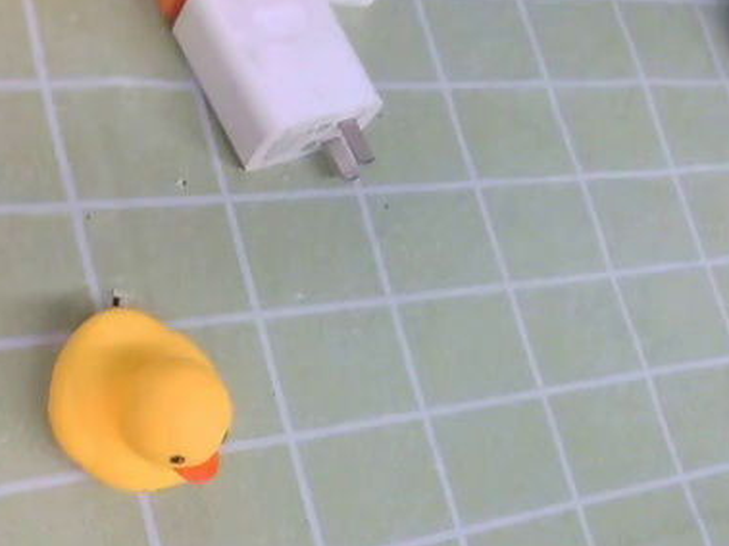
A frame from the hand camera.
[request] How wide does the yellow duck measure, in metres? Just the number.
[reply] 0.050
